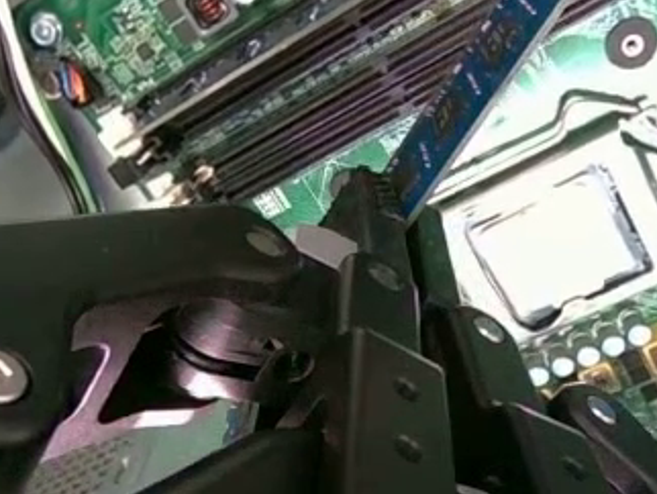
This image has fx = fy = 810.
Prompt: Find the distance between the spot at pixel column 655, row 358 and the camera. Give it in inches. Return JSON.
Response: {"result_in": 8.7}

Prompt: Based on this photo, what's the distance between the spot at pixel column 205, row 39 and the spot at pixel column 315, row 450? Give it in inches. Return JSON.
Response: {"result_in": 5.2}

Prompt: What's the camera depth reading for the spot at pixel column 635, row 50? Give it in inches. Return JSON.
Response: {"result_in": 7.5}

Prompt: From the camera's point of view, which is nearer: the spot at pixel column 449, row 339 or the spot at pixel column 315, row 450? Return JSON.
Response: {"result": "spot at pixel column 315, row 450"}

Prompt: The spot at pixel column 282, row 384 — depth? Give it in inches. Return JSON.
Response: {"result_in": 4.5}

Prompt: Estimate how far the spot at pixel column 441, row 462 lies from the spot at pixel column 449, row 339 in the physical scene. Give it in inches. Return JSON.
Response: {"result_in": 1.7}

